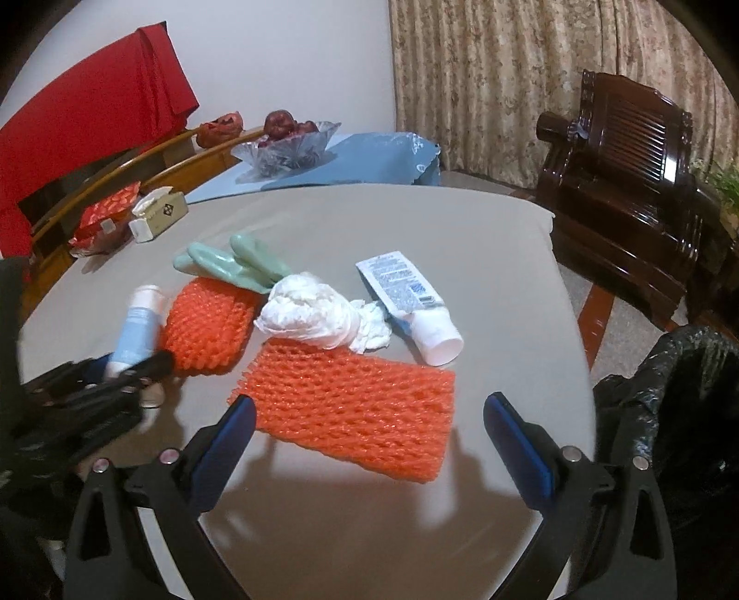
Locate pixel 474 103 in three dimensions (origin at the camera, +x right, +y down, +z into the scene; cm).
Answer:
(75.4, -152.2, 152.3)

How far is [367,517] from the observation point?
0.115m

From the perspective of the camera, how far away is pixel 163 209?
0.437 metres

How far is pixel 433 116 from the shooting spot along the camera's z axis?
5.956 ft

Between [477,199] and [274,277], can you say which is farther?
[477,199]

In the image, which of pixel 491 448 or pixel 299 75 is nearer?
pixel 491 448

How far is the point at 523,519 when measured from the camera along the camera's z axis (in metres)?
0.100

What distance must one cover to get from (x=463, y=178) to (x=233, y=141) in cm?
159.1

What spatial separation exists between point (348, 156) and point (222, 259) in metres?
0.539

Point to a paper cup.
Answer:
(136, 323)

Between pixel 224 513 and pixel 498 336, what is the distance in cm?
21.2

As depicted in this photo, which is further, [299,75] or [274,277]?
[299,75]

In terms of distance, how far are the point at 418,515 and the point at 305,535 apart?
58 millimetres

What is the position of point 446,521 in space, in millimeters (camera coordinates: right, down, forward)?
(38, 102, 109)

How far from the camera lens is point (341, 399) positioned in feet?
0.485

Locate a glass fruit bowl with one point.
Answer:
(287, 148)

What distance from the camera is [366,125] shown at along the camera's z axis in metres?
1.911

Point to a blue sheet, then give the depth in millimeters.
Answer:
(370, 157), 577 millimeters

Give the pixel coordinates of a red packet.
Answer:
(109, 217)

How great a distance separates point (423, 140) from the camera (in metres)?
0.806

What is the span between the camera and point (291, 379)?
0.166 metres
